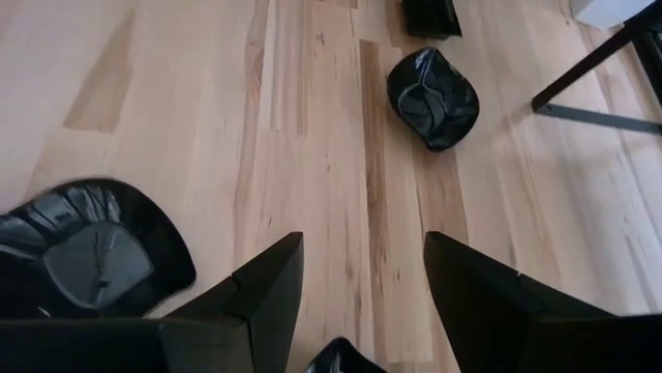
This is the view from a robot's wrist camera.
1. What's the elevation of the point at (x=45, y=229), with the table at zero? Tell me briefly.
Its height is 1.7 centimetres.
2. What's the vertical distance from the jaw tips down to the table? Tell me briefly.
I'd estimate 13.2 centimetres.
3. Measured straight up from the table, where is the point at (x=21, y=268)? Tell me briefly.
Its height is 1.6 centimetres.
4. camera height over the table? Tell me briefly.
It's 23.3 centimetres up.
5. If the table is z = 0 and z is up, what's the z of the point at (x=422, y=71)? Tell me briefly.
It's 2.7 centimetres up.
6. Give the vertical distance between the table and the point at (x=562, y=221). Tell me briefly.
Its height is 0.0 centimetres.
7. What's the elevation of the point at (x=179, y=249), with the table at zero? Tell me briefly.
Its height is 2.2 centimetres.
